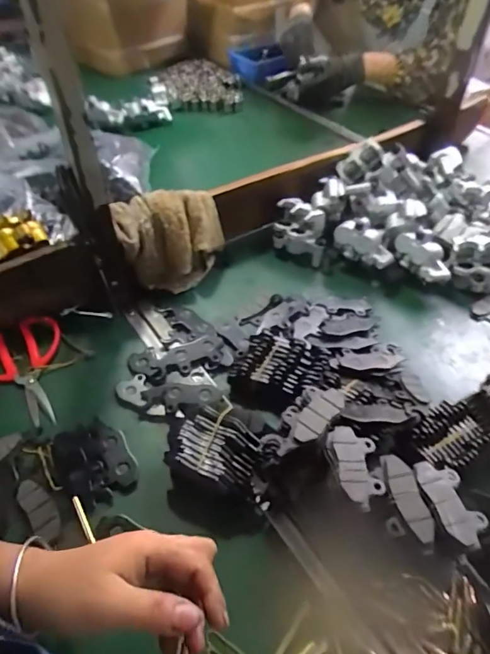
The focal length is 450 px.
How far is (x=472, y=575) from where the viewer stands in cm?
40.6

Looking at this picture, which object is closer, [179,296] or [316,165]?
[179,296]

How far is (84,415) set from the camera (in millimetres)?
519

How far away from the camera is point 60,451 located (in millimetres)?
488

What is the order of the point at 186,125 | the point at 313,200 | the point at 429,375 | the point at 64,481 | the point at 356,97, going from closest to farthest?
the point at 64,481
the point at 429,375
the point at 313,200
the point at 186,125
the point at 356,97

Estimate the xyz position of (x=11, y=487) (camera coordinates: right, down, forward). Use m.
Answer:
(-0.240, 0.165, 0.461)

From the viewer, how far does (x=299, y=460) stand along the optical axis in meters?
0.439

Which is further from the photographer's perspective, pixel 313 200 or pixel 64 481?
pixel 313 200

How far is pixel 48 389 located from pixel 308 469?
13.14 inches

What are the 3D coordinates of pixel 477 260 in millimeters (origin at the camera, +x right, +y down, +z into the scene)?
(358, -102, 687)

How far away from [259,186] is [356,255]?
0.615ft

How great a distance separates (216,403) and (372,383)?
0.624 ft

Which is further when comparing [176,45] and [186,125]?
[176,45]

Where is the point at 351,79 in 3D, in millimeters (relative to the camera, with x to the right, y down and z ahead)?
(273, -639, 1152)

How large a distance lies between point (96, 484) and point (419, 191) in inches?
27.54

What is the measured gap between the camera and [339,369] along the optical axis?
1.815ft

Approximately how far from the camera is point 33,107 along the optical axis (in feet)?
3.651

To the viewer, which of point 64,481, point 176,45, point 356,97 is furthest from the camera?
point 176,45

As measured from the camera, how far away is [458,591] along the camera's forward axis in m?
0.395

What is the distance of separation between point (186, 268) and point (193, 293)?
0.047 meters

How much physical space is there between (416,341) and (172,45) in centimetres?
126.0

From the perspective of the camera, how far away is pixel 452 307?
0.662 m

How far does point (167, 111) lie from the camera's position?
1.096 metres
